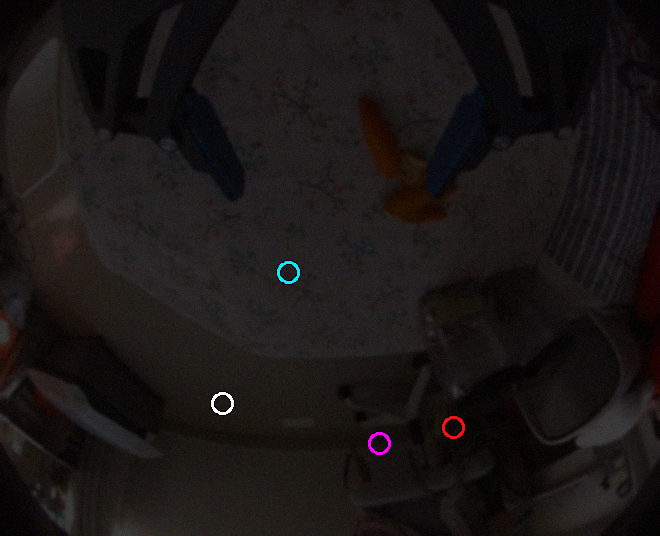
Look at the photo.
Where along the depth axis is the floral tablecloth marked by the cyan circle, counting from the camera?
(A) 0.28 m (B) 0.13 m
(A)
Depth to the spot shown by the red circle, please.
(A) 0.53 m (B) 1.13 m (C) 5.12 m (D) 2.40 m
(B)
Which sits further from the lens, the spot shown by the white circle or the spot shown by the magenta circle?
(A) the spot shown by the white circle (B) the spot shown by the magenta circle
(B)
